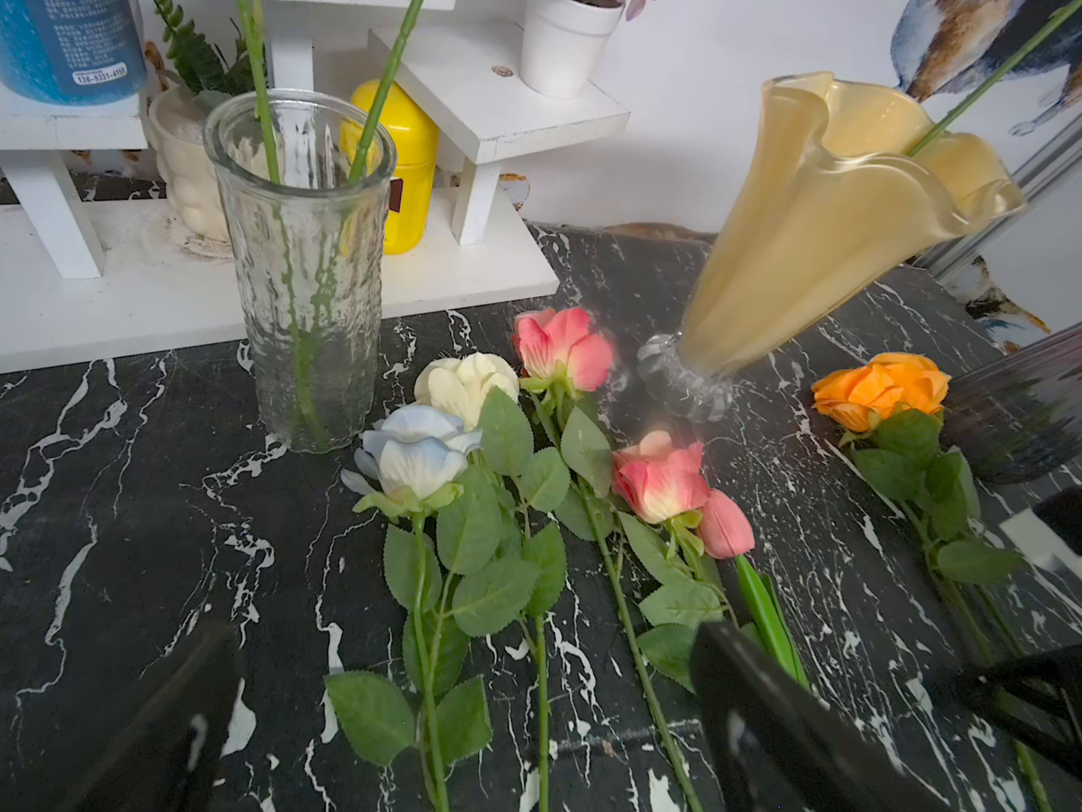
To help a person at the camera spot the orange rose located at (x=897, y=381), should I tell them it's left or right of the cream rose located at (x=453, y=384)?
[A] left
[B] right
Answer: B
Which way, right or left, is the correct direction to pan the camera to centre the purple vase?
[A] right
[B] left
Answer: A
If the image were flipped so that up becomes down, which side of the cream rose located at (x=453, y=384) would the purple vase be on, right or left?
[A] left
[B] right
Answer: B
